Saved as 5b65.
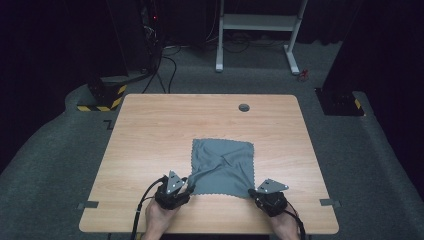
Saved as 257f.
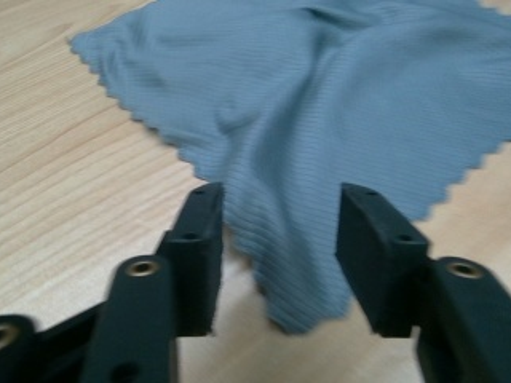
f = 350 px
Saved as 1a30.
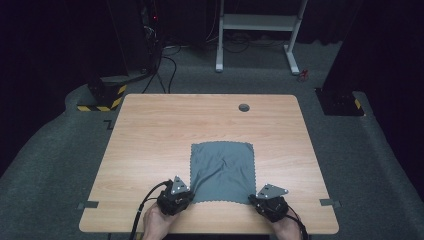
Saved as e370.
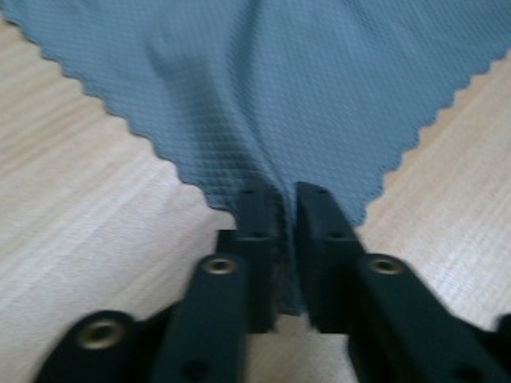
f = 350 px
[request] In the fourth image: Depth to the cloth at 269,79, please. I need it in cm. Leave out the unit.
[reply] 13.1
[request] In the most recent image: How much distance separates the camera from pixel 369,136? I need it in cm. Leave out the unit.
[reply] 12.2
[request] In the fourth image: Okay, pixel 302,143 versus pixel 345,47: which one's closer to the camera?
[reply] pixel 302,143
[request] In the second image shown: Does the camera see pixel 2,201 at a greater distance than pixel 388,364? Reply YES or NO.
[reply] YES
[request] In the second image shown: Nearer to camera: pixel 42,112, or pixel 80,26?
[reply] pixel 42,112
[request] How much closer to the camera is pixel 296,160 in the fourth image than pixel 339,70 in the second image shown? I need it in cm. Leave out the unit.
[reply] 7.6
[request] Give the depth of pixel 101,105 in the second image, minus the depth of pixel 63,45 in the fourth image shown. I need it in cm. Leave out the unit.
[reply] 4.9
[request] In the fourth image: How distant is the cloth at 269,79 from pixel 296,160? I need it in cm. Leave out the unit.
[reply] 3.8
